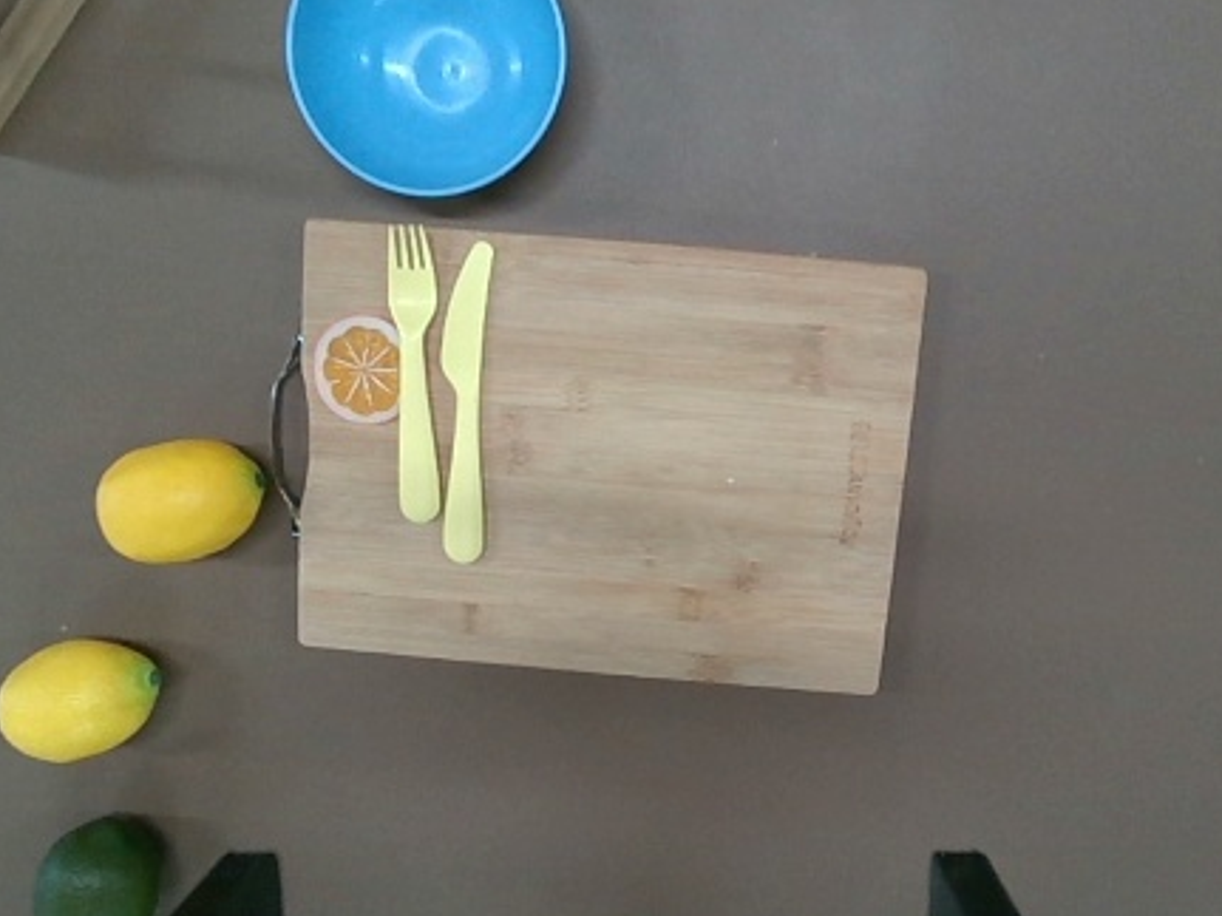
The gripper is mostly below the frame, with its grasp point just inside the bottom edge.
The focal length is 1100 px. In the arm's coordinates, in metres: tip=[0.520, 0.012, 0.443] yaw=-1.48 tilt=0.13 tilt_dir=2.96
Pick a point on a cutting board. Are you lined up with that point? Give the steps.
Cutting board: pixel (698, 412)
Where the gripper would land: (688, 401)
Error right in the image ~ 0.005 m
Error up in the image ~ -0.007 m
Image right, in the arm's axes = (cos(yaw), sin(yaw)) = (cos(-1.48), sin(-1.48)) = (0.091, -0.996)
Image up, in the arm's axes = (-sin(yaw), cos(yaw)) = (0.996, 0.091)
Move = error right * image right + error up * image up = 0.005 * (0.091, -0.996) + (-0.007) * (0.996, 0.091) = (-0.007, -0.006) m
Target = tip + move = (0.520, 0.012) + (-0.007, -0.006) = (0.513, 0.006) m
Length of the move = sqrt((-0.007)**2 + (-0.006)**2) = 0.009 m
Lined up (within 0.02 m)? 0.009 < 0.02, so yes
